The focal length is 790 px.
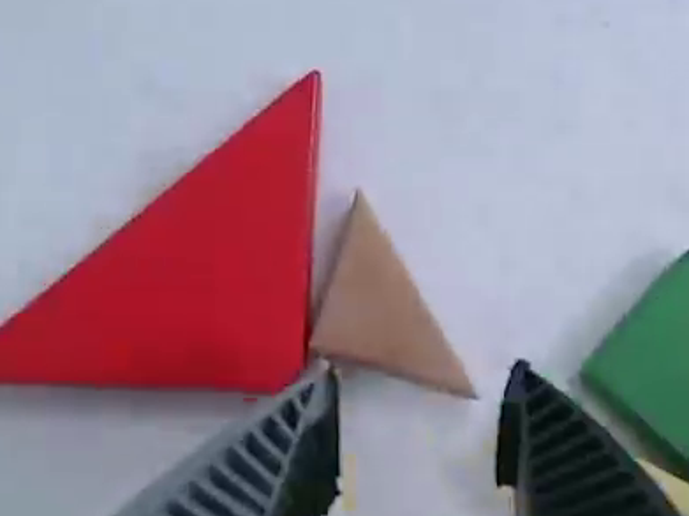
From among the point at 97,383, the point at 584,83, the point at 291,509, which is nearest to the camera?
the point at 291,509

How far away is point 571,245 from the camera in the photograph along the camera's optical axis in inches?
6.50

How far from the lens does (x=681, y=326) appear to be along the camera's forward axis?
15.1cm

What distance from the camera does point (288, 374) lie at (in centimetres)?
15.3

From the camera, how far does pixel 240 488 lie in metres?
0.10

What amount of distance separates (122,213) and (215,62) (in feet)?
0.13

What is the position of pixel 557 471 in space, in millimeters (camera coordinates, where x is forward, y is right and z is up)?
(102, 28, -28)

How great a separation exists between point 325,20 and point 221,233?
0.06 metres

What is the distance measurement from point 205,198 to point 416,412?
6.0cm

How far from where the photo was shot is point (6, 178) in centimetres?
17.2

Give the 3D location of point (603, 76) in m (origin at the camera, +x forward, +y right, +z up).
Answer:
(0.175, 0.058, 0.040)

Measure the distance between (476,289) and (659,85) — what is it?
2.47 inches

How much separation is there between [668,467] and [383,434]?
0.06m

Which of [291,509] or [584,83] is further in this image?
[584,83]

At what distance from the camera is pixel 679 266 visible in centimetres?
15.5

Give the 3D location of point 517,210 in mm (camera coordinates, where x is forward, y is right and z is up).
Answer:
(167, 37, 10)

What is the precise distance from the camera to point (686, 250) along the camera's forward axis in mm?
164

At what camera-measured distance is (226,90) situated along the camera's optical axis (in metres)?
0.18

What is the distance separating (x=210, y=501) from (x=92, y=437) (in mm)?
68

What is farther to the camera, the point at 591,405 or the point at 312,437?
the point at 591,405

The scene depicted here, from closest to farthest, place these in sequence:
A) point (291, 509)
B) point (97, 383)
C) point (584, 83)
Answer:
point (291, 509), point (97, 383), point (584, 83)

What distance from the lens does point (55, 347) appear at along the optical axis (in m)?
0.15

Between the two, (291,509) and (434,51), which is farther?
(434,51)
